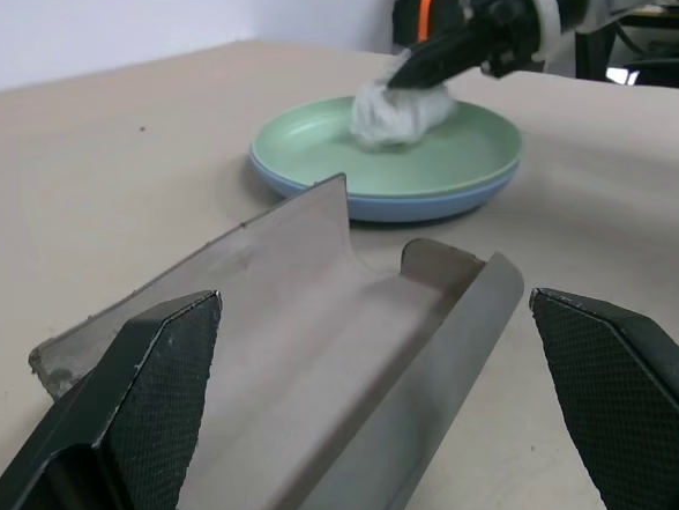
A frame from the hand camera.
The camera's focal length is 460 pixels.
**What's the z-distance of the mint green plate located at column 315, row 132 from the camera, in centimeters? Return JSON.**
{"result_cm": 39.5}

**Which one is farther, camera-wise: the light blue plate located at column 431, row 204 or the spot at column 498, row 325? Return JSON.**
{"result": "light blue plate located at column 431, row 204"}

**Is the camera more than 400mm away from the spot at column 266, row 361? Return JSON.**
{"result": false}

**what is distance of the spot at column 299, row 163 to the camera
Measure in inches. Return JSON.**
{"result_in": 13.7}

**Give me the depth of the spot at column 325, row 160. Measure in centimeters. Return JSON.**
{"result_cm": 35.4}

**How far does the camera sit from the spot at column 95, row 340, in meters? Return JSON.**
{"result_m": 0.130}

